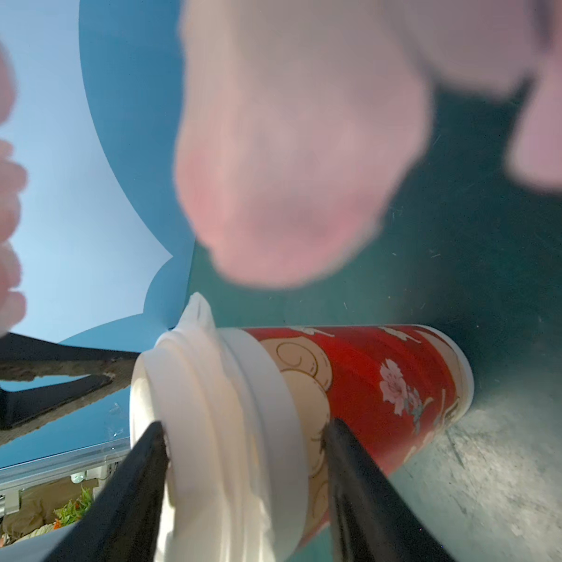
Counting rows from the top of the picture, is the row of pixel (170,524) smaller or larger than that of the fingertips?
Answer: larger
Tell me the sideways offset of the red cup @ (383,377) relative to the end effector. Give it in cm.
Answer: right by 5.8 cm
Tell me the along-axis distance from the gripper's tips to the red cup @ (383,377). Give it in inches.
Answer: about 1.3 in
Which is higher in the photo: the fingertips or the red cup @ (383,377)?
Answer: the red cup @ (383,377)
